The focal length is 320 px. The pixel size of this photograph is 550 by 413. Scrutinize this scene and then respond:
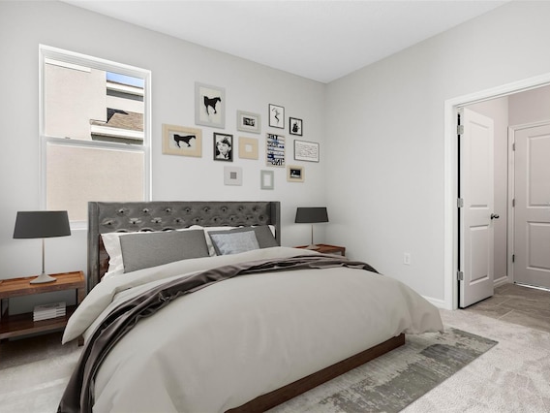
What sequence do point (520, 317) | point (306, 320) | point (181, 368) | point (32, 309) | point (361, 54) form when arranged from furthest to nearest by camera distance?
point (361, 54)
point (520, 317)
point (32, 309)
point (306, 320)
point (181, 368)

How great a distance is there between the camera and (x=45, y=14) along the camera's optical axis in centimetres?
281

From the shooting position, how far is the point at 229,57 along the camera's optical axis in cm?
390

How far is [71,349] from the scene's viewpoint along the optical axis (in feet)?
8.26

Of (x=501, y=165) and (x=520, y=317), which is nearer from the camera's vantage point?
(x=520, y=317)

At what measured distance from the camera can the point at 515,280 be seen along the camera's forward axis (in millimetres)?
4624

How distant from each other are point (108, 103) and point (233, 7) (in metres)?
1.52

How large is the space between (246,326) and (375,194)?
10.0ft

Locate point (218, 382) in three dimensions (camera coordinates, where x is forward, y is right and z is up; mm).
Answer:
(1428, -252, -780)

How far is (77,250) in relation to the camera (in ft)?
9.64

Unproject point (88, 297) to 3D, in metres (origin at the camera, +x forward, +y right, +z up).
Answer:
(2.05, -1.20, -0.58)

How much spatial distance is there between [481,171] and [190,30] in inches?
141

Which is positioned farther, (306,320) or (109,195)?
(109,195)

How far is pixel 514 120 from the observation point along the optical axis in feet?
14.9

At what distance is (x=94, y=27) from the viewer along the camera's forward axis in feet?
9.97

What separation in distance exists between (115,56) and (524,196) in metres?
5.37

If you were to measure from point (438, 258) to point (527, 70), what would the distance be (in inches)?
76.2

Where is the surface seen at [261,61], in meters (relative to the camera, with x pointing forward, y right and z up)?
(4.11, -0.17, 1.84)

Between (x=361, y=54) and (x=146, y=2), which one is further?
(x=361, y=54)

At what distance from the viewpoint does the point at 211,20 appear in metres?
3.20

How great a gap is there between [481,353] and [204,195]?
2.93 m

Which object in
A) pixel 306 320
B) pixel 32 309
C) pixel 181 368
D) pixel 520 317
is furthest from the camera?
pixel 520 317

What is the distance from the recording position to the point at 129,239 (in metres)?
2.78
